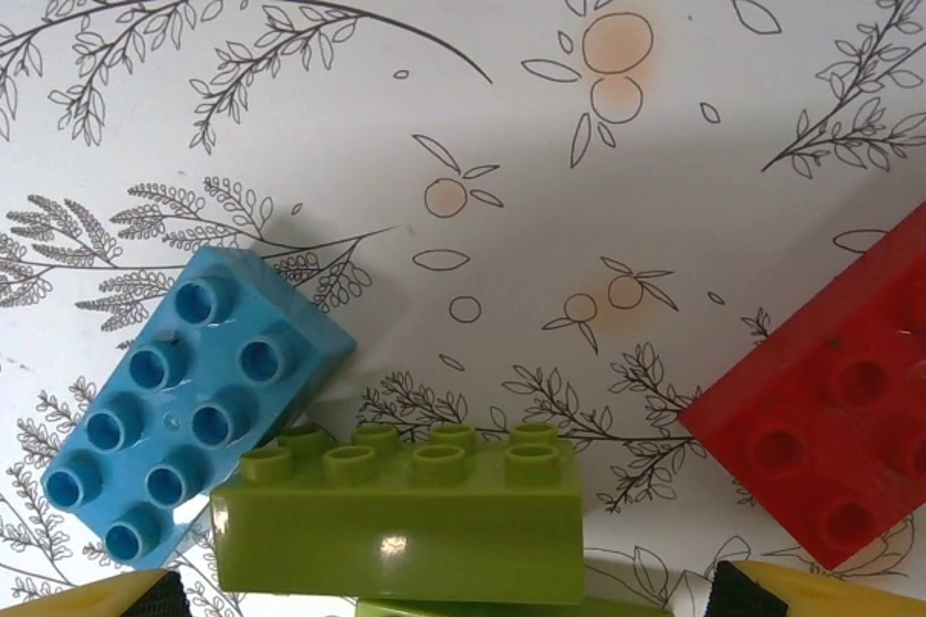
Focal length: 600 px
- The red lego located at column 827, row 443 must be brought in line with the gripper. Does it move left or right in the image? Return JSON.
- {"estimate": "left"}
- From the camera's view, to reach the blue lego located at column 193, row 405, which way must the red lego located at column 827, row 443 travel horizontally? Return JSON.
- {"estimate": "left"}
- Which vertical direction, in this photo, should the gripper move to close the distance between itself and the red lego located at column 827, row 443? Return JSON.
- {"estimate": "up"}
